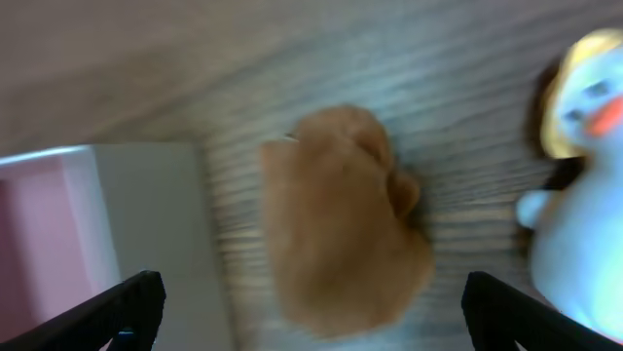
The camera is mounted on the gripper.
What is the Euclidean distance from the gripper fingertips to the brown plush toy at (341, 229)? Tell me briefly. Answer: approx 3.5 centimeters
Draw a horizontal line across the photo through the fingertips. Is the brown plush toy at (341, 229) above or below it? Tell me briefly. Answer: The brown plush toy at (341, 229) appears above the fingertips in the photo.
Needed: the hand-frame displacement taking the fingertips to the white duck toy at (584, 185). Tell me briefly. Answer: You'd move 11.6 centimeters to the right, 1.2 centimeters up and 4.7 centimeters forward.
